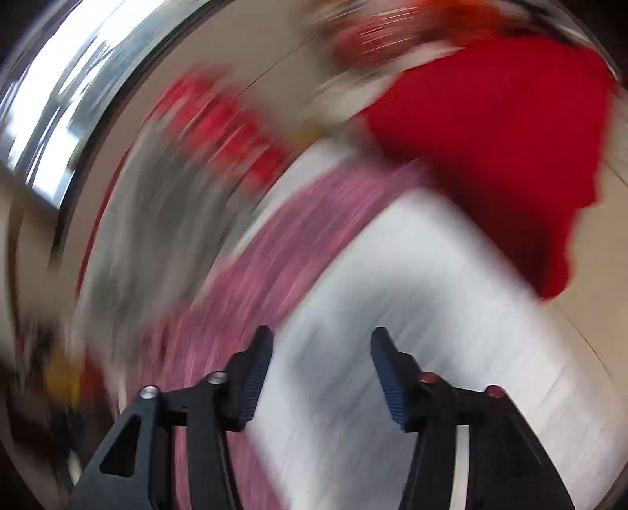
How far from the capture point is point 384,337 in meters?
0.109

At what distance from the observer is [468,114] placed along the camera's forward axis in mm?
221

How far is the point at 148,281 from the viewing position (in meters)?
0.376

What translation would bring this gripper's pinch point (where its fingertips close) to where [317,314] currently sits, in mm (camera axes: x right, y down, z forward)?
(0, 6, 91)

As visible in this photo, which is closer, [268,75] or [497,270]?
[497,270]

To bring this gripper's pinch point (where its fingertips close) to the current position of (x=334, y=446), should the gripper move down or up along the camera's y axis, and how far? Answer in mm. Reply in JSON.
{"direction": "down", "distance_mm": 103}

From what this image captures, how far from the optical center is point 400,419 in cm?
6.9

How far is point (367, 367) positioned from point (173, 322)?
0.388m

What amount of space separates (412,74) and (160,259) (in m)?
0.570

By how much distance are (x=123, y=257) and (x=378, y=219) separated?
1.461 feet

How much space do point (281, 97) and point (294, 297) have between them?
0.648 meters

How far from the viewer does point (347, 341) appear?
0.188 meters

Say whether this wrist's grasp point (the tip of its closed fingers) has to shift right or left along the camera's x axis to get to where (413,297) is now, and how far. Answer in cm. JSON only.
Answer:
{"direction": "right", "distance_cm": 7.1}

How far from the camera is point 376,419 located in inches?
5.74

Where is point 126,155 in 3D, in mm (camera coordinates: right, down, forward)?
(-348, -204, 304)

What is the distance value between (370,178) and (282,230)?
12.7cm

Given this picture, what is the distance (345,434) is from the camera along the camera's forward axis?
0.152 metres

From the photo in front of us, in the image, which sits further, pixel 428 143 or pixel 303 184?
pixel 303 184

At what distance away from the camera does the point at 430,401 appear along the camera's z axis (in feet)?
0.215

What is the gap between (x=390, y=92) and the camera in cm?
34.1

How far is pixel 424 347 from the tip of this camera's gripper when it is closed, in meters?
0.079

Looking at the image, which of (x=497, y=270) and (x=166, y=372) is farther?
(x=166, y=372)

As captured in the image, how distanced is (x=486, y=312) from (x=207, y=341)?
31.8cm

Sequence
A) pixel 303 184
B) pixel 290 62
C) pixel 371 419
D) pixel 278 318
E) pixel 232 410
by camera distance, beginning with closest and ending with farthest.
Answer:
pixel 232 410, pixel 371 419, pixel 278 318, pixel 303 184, pixel 290 62

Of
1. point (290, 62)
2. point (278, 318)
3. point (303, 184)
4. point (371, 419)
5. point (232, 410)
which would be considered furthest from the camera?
point (290, 62)

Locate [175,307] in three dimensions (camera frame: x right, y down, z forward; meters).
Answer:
(-0.271, 0.076, 0.405)

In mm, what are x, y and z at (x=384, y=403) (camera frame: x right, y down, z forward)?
(48, 97, 150)
